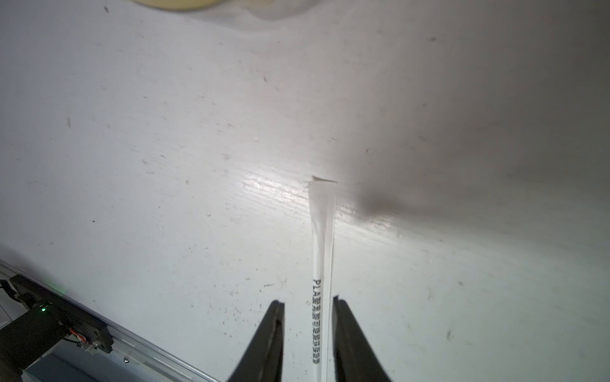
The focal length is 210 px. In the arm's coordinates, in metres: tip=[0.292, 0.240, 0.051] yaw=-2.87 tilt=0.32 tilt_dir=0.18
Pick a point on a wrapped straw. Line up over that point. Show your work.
Wrapped straw: at (321, 231)
Where the gripper would land: (328, 249)
Offset right in the picture ≈ -0.004 m
Offset up in the picture ≈ 0.012 m
Picture right, in the arm's axes = (cos(yaw), sin(yaw)) = (cos(-2.87), sin(-2.87)) = (-0.963, -0.268)
Picture up, in the arm's axes = (-sin(yaw), cos(yaw)) = (0.268, -0.963)
Move = offset right × picture right + offset up × picture up = -0.004 × (-0.963, -0.268) + 0.012 × (0.268, -0.963) = (0.007, -0.010) m
Goal = tip + move = (0.292, 0.240) + (0.007, -0.010) = (0.299, 0.230) m
Distance to move = √(0.007² + (-0.010)²) = 0.012 m
Lined up before the move (within 0.02 m)? 0.012 < 0.02, so yes
